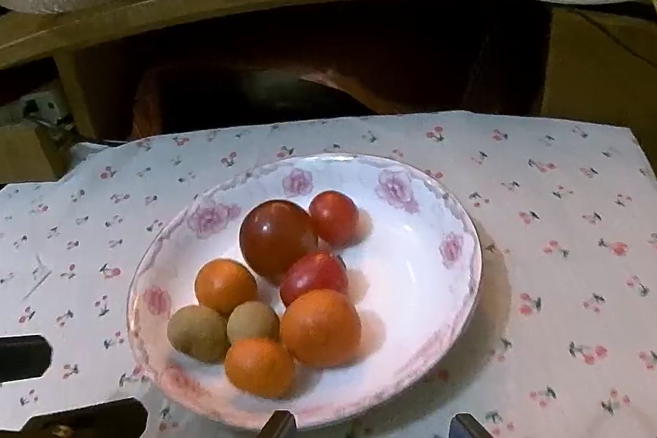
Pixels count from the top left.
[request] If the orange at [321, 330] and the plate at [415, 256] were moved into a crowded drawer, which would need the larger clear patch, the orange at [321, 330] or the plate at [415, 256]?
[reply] the plate
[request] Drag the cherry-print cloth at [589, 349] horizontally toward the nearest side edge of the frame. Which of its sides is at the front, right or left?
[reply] right
